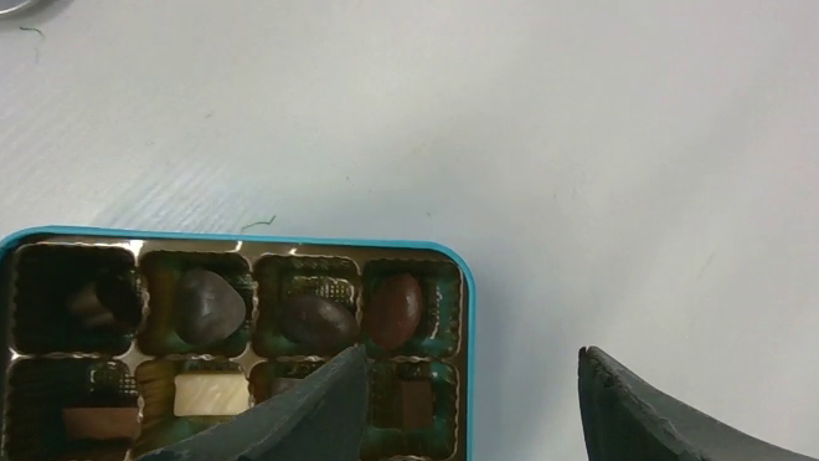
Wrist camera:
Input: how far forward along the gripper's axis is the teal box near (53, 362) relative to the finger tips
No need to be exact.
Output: around 3 cm
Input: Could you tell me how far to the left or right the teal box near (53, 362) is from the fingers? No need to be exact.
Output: left 16 cm
